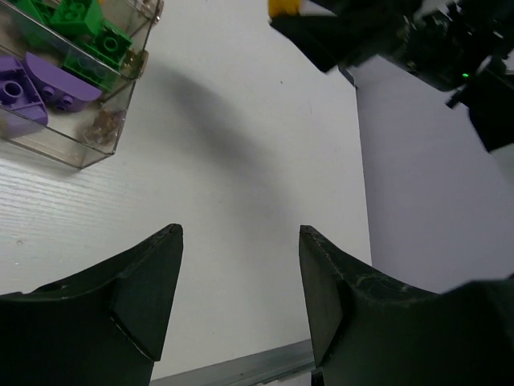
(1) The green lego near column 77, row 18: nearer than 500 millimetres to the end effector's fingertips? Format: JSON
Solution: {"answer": true}
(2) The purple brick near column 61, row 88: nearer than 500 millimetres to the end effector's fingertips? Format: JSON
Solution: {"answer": true}
